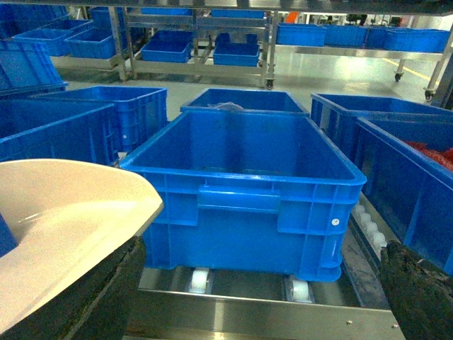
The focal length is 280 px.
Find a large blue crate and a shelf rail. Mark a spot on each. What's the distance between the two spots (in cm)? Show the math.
Large blue crate: at (248, 191), depth ≈ 35.1 cm
Shelf rail: at (268, 311), depth ≈ 35.6 cm
Offset across the image ≈ 15.4 cm
Depth offset = 35.6 - 35.1 = 0.5 cm
Straight-line distance = √(offset across the image² + depth offset²) = √(15.4² + 0.5²) = 15.4 cm
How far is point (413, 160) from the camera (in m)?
0.475
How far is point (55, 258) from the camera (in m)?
0.244
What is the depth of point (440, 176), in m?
0.406
